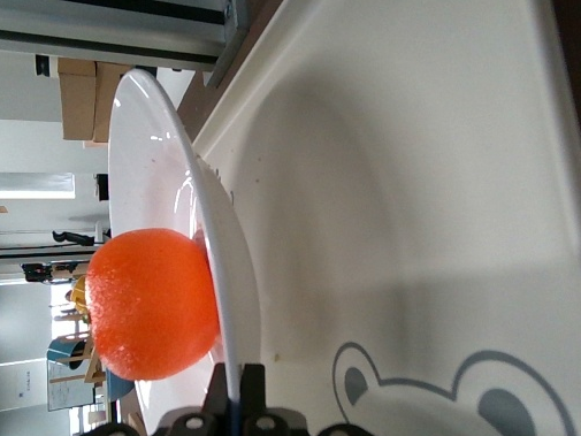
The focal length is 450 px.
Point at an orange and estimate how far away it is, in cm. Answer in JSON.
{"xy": [150, 297], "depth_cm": 18.5}
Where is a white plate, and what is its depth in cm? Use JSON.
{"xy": [162, 186], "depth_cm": 24.6}
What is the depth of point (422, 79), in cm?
13.0
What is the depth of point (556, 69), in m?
0.094
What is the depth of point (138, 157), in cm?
24.5
